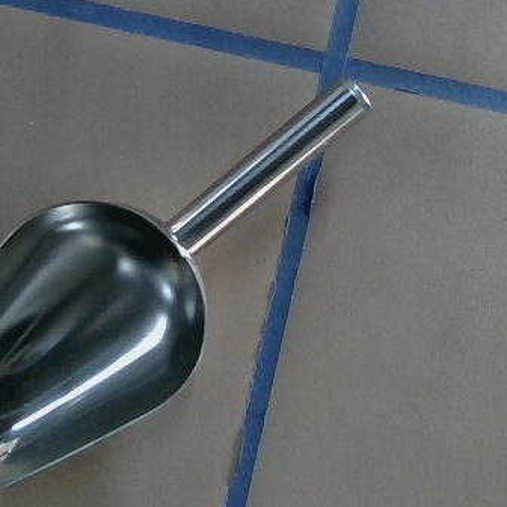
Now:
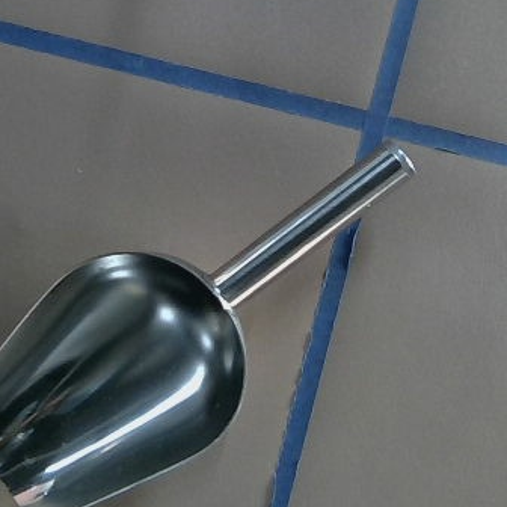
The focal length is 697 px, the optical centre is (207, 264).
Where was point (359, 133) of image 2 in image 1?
[317, 75]
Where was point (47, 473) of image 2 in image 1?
[10, 432]
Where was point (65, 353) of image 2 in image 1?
[22, 310]
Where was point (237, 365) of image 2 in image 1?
[198, 315]
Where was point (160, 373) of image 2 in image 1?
[120, 325]
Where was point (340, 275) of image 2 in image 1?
[302, 222]
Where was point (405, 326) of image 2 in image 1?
[369, 271]
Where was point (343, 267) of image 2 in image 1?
[305, 214]
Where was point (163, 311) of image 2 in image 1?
[121, 263]
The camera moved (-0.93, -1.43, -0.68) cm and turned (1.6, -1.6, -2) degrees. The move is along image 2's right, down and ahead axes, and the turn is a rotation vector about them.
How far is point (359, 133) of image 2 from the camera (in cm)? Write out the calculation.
Match in image 1: (317, 75)
Lens distortion: small
With the camera's turn undone = (317, 75) rotated by (-1.6, 1.6, 2) degrees = (342, 99)
Shift in y = 99 - 133 = -34 px
Pixels from centre = 99 - 264 = -165 px
Depth = (focal length * move down - pixels from centre * move ahead) / shift = (697 * (-1.43) - (-165) * (-0.68)) / (-34) = (-996.71 - 112.2) / (-34) = -1108.91 / (-34) = 32.6 cm
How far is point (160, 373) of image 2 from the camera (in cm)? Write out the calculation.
Match in image 1: (120, 325)
Lens distortion: small
With the camera's turn undone = (120, 325) rotated by (-1.6, 1.6, 2) degrees = (137, 342)
Shift in y = 342 - 373 = -31 px
Pixels from centre = 342 - 264 = 78 px
Depth = (focal length * move down - pixels from centre * move ahead) / shift = (697 * (-1.43) - 78 * (-0.68)) / (-31) = (-996.71 - (-53.04)) / (-31) = -943.67 / (-31) = 30.4 cm
